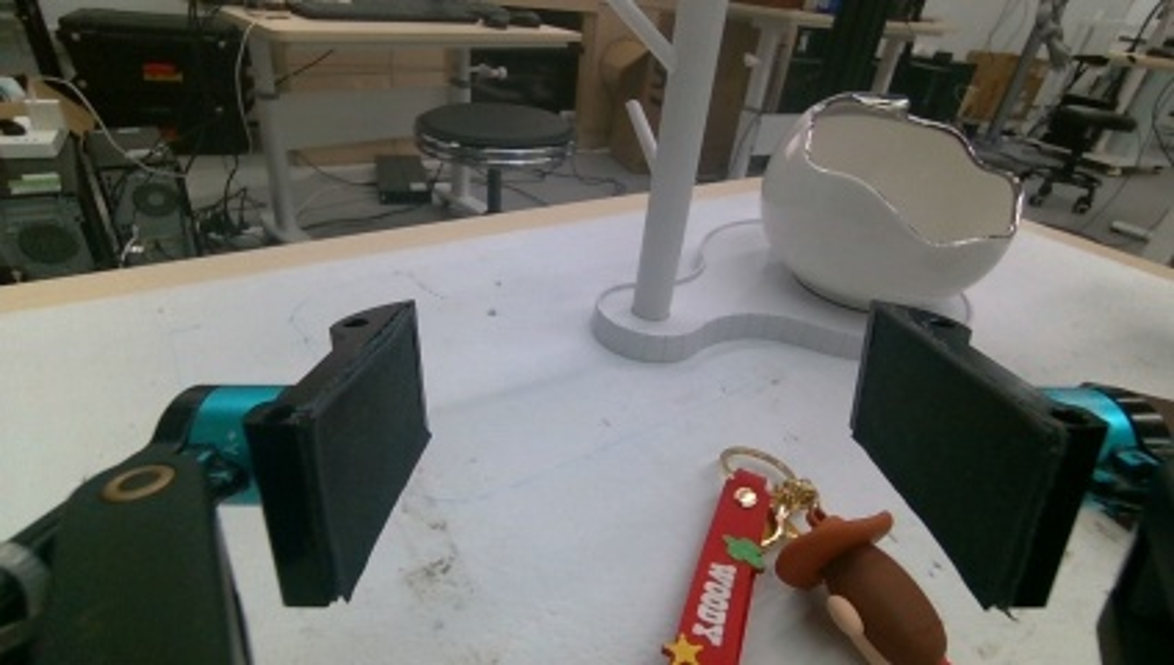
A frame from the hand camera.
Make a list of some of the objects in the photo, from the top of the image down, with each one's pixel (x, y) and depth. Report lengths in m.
white desk: [776, 29]; 2.018 m
computer tower: [175, 76]; 2.007 m
cardboard box: [992, 76]; 3.612 m
cardboard box: [638, 76]; 2.483 m
computer tower: [934, 87]; 3.408 m
cardboard box: [76, 117]; 1.456 m
white desk: [289, 123]; 1.594 m
black office chair: [1075, 123]; 2.969 m
black round stool: [491, 137]; 1.066 m
computer tower: [142, 184]; 1.299 m
white ceramic bowl: [865, 200]; 0.293 m
computer tower: [51, 225]; 1.112 m
white tree-shaped stand: [732, 286]; 0.353 m
white desk: [557, 505]; 0.217 m
red woody keychain: [876, 605]; 0.168 m

